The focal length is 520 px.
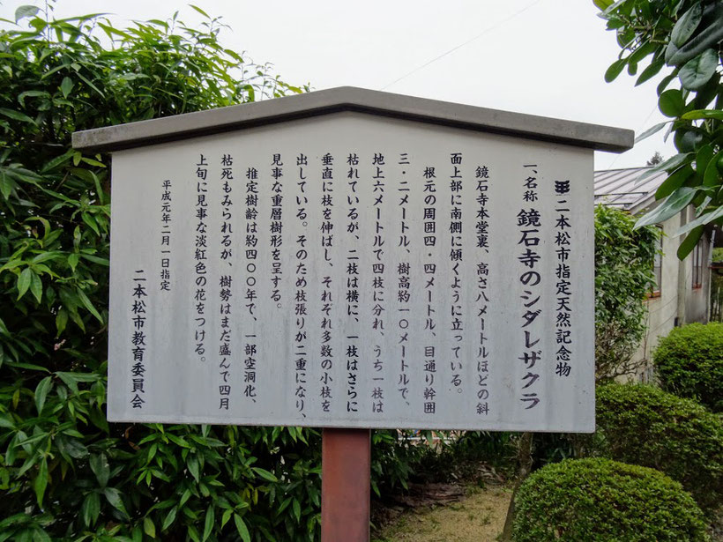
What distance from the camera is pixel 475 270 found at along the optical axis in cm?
219

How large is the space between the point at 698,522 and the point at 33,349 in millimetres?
3877

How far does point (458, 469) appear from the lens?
18.6 ft

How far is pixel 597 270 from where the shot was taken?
5.68 m

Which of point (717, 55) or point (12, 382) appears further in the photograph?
point (12, 382)

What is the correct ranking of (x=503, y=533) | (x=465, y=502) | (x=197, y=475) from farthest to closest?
(x=465, y=502) > (x=503, y=533) > (x=197, y=475)

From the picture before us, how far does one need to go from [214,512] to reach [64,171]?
2168 mm

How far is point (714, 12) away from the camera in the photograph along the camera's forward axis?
5.59ft

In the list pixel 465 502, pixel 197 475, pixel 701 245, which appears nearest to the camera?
pixel 197 475

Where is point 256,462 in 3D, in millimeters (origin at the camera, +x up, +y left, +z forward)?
(-1303, 717, 3525)

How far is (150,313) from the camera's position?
2.32 metres

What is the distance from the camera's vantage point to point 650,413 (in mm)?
4543

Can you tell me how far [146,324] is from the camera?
91.3 inches

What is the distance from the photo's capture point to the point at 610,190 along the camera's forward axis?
12.5 m

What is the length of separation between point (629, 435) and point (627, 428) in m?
0.06

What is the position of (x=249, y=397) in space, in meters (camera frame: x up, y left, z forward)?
(-0.55, 0.49, 2.25)

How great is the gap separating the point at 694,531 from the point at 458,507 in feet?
7.40

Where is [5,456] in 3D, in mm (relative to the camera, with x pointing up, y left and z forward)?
(-842, 1618, 2355)

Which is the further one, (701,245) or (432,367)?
(701,245)

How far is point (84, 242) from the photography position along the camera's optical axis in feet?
9.55

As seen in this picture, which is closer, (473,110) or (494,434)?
(473,110)

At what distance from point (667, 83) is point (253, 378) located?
205 cm

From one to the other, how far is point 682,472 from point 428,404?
3.58 metres
